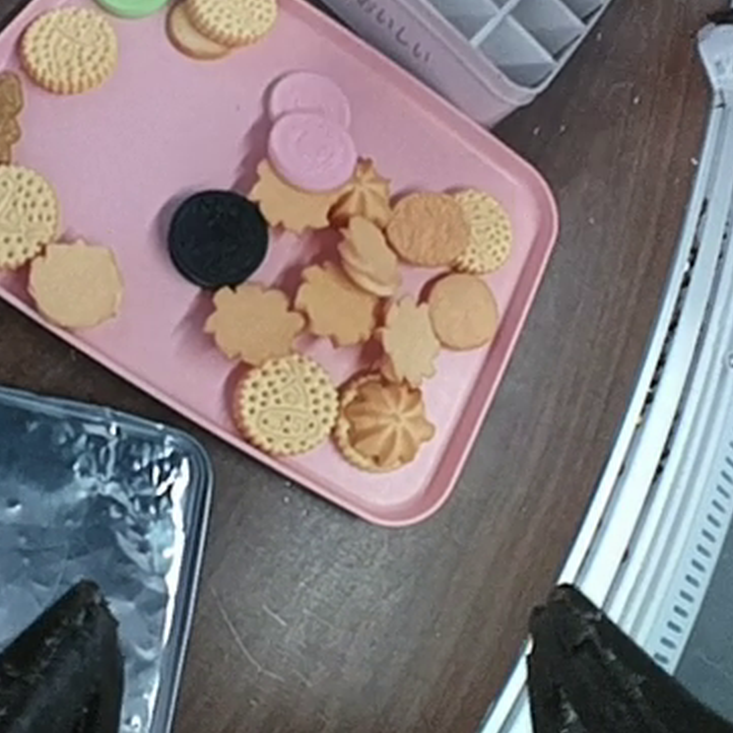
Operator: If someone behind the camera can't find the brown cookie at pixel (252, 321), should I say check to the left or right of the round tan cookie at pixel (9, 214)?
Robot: right
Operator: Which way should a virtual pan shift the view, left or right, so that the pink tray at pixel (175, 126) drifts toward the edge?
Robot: right
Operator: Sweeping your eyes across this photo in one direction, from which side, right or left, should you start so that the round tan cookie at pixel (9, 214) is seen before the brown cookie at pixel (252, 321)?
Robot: left
